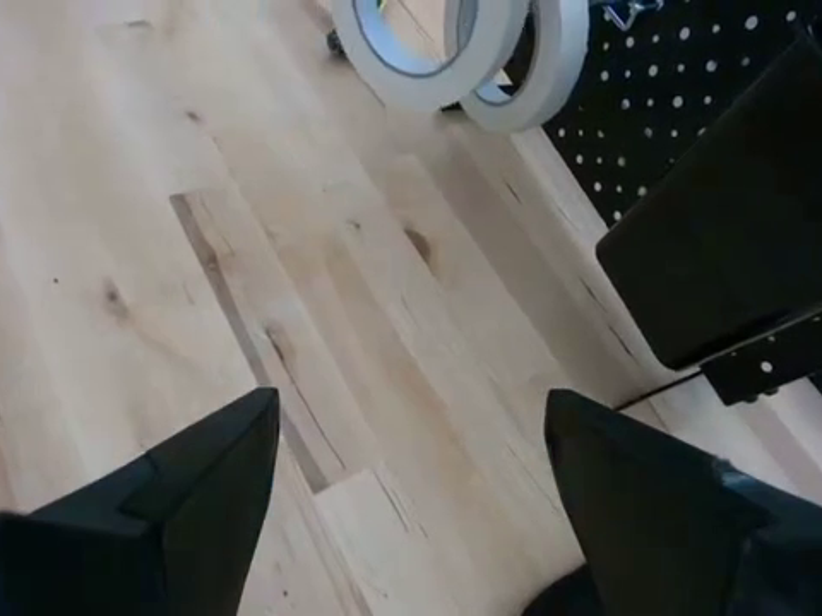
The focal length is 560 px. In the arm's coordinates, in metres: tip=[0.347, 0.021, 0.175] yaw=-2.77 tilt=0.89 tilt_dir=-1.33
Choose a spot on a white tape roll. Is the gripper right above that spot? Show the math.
White tape roll: pixel (418, 82)
Spot straight below the gripper: (319, 535)
Error right in the picture ≈ 0.048 m
Error up in the picture ≈ 0.272 m
Picture right, in the arm's axes = (cos(yaw), sin(yaw)) = (cos(-2.77), sin(-2.77)) = (-0.932, -0.363)
Picture up, in the arm's axes = (-sin(yaw), cos(yaw)) = (0.363, -0.932)
Move = error right × picture right + error up × picture up = 0.048 × (-0.932, -0.363) + 0.272 × (0.363, -0.932) = (0.054, -0.271) m
Target = tip + move = (0.347, 0.021) + (0.054, -0.271) = (0.401, -0.250) m
Distance to move = √(0.054² + (-0.271)²) = 0.276 m
Lined up (within 0.02 m)? 0.276 ≥ 0.02, so no
